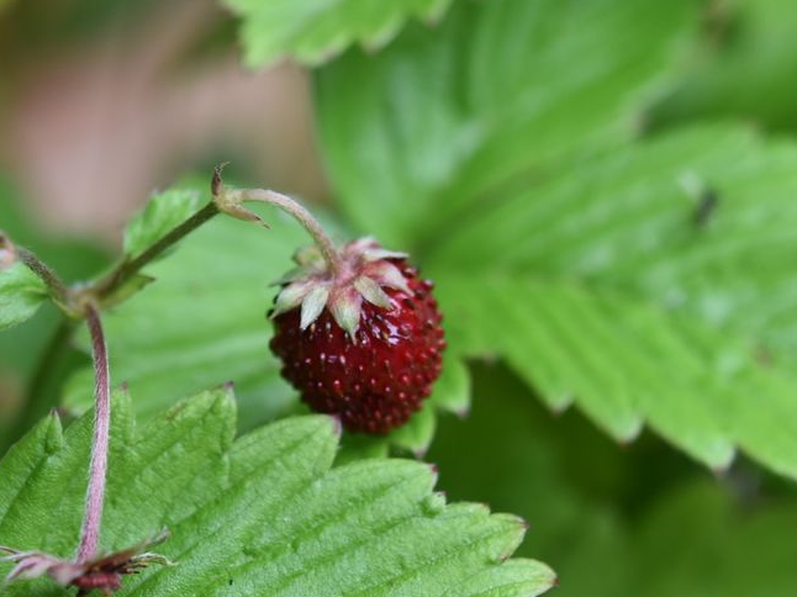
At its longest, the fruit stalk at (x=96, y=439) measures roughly 0.016 metres.
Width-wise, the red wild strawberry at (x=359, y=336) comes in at 0.013 metres.
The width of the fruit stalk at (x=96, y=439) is 0.001 metres.
